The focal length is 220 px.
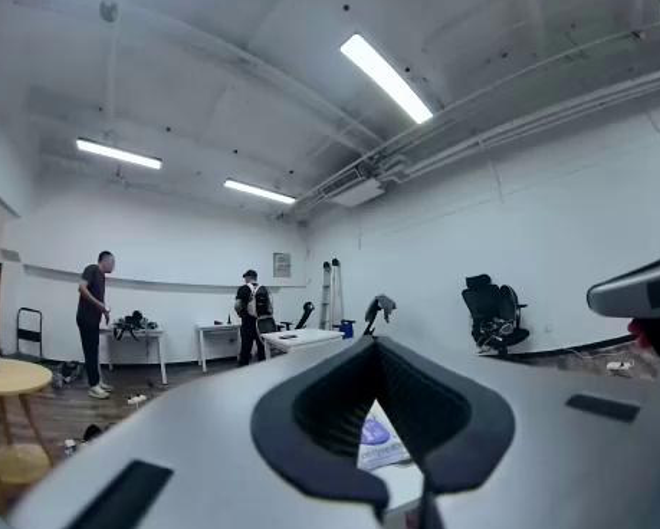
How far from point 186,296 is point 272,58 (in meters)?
3.813

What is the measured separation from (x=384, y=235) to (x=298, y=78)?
109.57 inches

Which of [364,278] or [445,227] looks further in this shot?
[364,278]

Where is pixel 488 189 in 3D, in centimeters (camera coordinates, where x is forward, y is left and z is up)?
(235.9, -216.9, 101.6)

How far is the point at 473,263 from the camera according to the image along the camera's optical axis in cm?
253.5

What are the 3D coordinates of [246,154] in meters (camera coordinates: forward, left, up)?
(3.198, 1.403, 1.722)

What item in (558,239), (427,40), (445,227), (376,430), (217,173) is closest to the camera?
(376,430)

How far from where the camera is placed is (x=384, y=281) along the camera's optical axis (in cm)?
369.8

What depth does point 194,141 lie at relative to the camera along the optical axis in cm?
275.6

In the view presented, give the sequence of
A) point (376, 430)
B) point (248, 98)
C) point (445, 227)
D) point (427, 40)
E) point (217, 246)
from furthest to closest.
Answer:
point (217, 246) → point (445, 227) → point (248, 98) → point (427, 40) → point (376, 430)

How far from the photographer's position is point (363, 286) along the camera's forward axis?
4070 millimetres

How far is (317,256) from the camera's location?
518.5cm

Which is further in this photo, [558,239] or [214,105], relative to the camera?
[214,105]

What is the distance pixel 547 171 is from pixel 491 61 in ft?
5.374

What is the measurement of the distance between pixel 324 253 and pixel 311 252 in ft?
1.650

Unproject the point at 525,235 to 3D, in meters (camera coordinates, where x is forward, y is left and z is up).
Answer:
(1.996, -2.405, 0.302)

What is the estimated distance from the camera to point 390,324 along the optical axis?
11.681ft

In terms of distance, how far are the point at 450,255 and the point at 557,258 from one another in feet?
4.674

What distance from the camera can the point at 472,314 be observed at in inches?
86.16

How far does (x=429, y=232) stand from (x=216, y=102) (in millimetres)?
3505

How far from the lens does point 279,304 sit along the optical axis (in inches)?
191.02

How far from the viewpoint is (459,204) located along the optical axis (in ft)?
8.865

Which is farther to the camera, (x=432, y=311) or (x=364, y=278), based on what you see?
(x=364, y=278)
